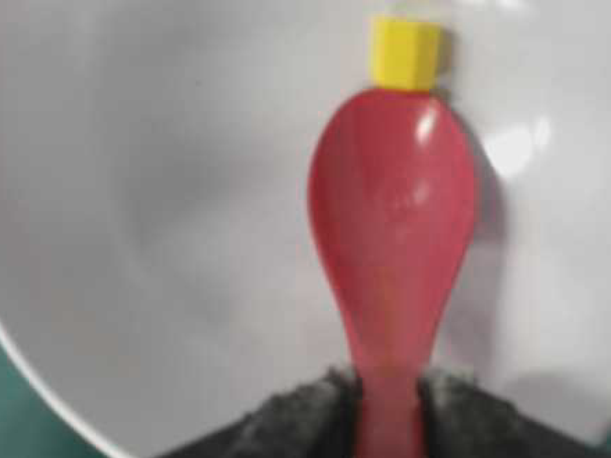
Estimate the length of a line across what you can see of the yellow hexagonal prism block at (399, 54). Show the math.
Physical size ~ 1.4 cm
Edges: (371, 52), (436, 57)
Size in the image = sqrt((436 - 371)**2 + (57 - 52)**2) = 65 px
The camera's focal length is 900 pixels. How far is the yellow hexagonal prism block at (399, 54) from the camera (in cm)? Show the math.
Depth = focal length * physical size / size in the image = 900 * 1.4 / 65 = 19.4 cm
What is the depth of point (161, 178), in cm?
19.6
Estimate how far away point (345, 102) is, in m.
0.197
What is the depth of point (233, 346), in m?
0.192
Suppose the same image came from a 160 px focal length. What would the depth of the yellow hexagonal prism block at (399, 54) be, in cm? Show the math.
Depth = focal length * physical size / size in the image = 160 * 1.4 / 65 = 3.4 cm
